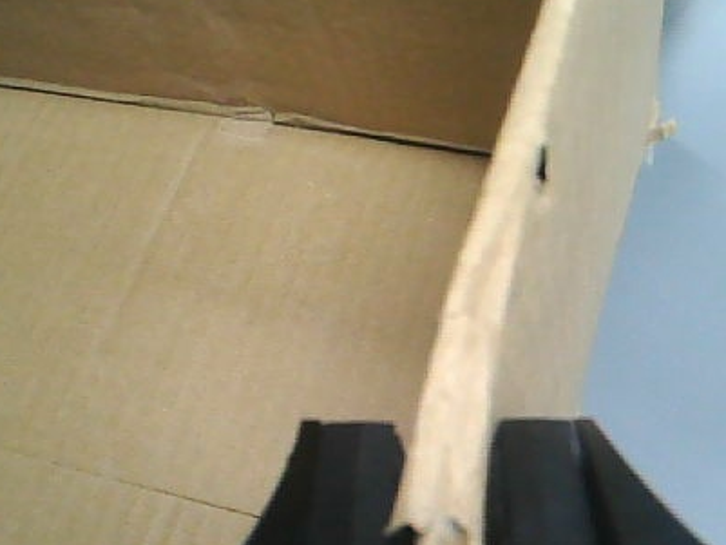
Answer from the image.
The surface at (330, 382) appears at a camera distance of 12 inches.
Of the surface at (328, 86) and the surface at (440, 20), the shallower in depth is the surface at (440, 20).
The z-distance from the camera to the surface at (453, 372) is 4 inches.
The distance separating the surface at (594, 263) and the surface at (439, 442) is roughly 5 inches.
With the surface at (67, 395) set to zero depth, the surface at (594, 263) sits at -4 inches.
